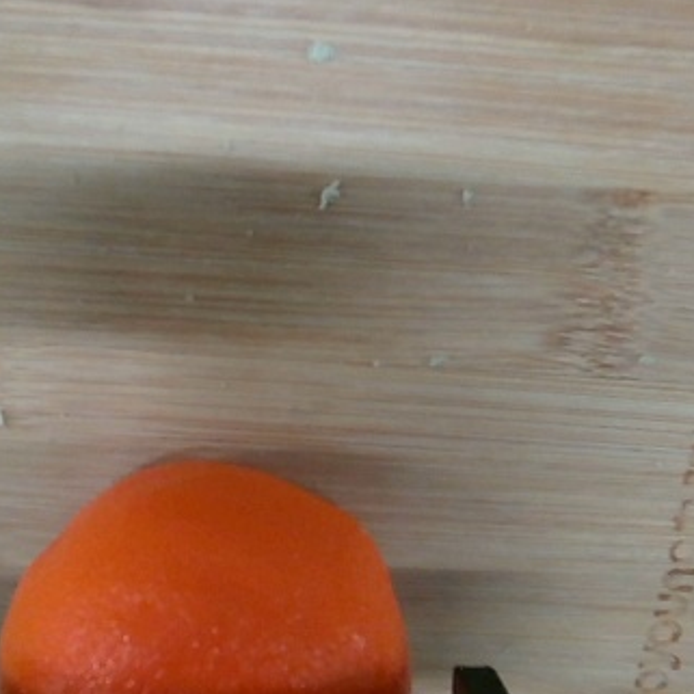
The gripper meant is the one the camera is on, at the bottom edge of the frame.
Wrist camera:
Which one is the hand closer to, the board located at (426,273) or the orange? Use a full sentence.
Looking at the board and the orange, the one closer to the robot's fingers is the orange.
